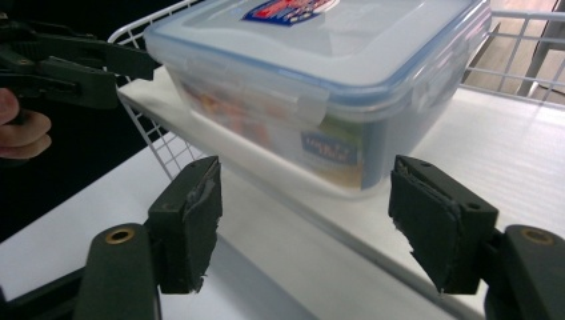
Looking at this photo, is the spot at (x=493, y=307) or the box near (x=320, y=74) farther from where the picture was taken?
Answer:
The box near (x=320, y=74) is deeper.
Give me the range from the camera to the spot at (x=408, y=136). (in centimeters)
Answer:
The camera is 15 cm from the spot at (x=408, y=136).
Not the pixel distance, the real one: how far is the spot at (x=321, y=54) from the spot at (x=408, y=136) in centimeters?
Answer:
About 6 cm, straight-line.
